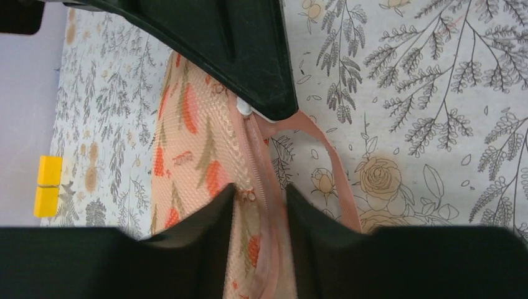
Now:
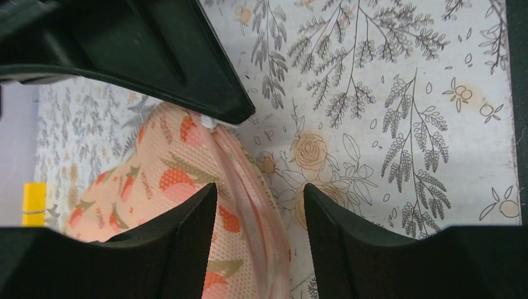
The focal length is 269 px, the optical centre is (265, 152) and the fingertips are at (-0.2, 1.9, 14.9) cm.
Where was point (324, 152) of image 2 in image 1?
[397, 181]
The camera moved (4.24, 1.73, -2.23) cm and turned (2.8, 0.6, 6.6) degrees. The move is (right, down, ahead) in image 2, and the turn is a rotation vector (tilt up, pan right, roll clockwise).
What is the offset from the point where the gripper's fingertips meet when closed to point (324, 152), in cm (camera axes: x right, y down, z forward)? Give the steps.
Same point in image 1: (397, 181)
Lens distortion: small
With the camera's turn undone = (397, 181) rotated by (-2.8, -0.6, -6.6) degrees = (397, 179)
Shift in x = 397 - 324 = 73 px
Pixels from centre = 397 - 265 = 132 px
Depth = (focal length × move right - pixels from centre × move ahead) / shift = (269 × 4.24 - 132 × (-2.23)) / 73 = (1140.56 - (-294.36)) / 73 = 1434.92 / 73 = 19.7 cm
Right of the camera = (x - centre x) × depth / focal length = (324 - 265) × 19.7 / 269 = 4.3 cm
Down from the camera = (y - centre y) × depth / focal length = (152 - 152) × 19.7 / 269 = 0.0 cm
Offset = (right, down, depth) - fingertips = (4.3, 0.0, 19.7) - (-0.2, 1.9, 14.9) = (4.5, -1.9, 4.8) cm
If I closed now, would that point be between the fingertips? no
